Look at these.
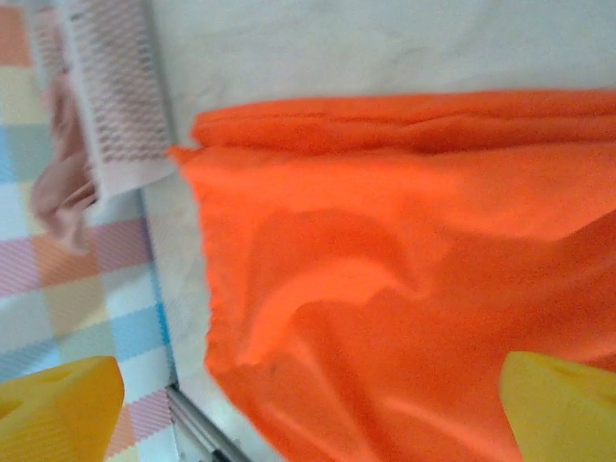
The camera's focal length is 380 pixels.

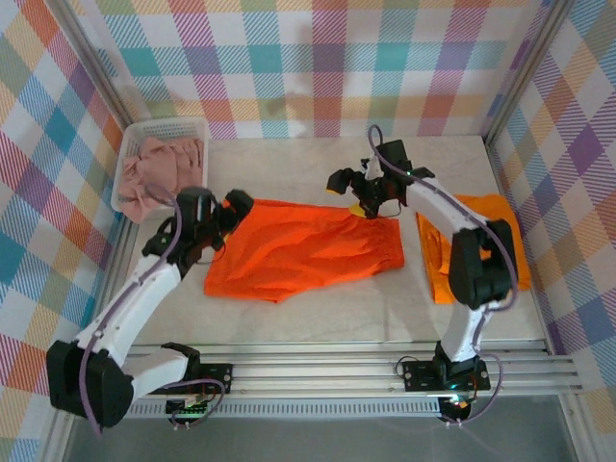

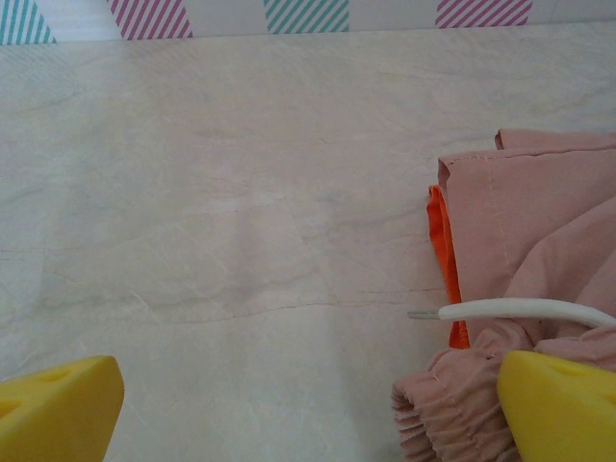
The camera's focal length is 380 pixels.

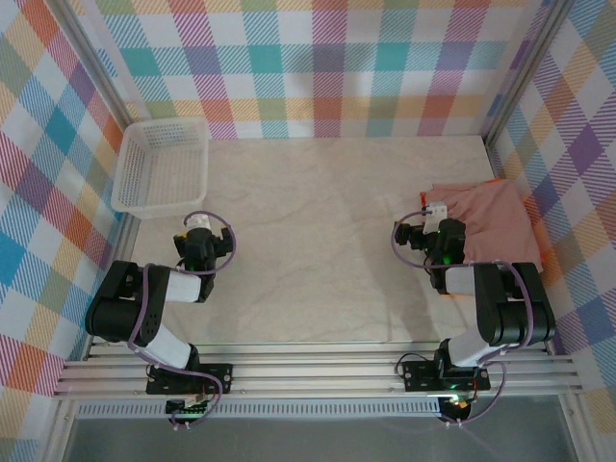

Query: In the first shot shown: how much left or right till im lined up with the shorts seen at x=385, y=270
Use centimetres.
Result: 4.9 right
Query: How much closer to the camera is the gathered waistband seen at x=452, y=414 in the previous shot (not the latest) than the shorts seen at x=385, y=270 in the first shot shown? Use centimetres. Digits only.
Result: 13.5
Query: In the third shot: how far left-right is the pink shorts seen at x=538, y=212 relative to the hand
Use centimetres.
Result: 9.2 right
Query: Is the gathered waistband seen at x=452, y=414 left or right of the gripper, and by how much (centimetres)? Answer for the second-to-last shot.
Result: 3.8 right
